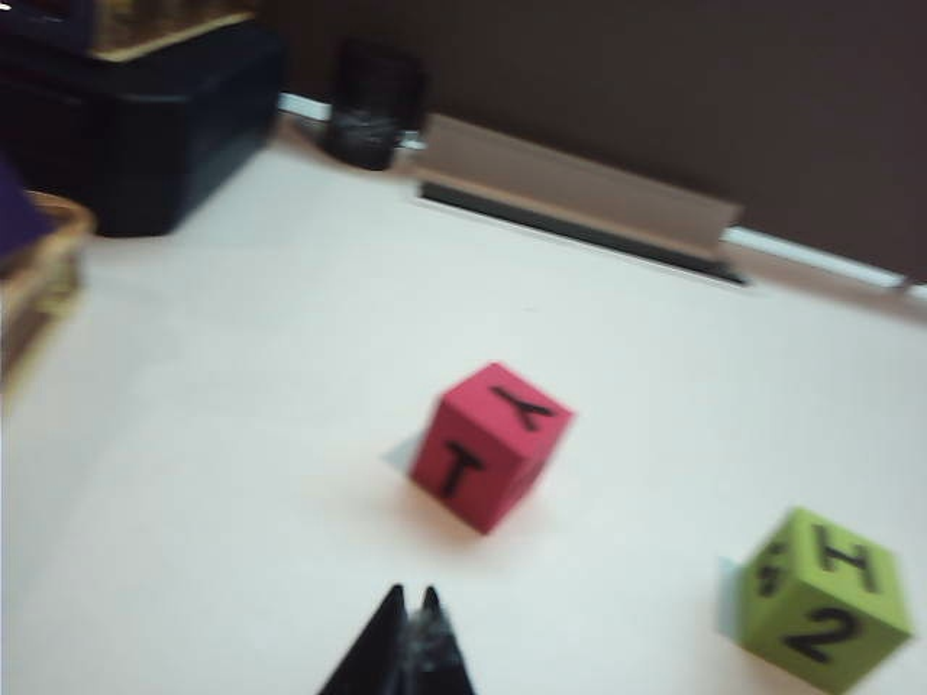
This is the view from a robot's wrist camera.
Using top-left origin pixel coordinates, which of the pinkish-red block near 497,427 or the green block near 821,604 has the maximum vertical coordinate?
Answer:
the green block
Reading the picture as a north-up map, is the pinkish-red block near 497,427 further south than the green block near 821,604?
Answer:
no
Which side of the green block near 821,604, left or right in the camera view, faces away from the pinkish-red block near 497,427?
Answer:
right
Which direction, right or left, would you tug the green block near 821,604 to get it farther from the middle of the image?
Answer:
right
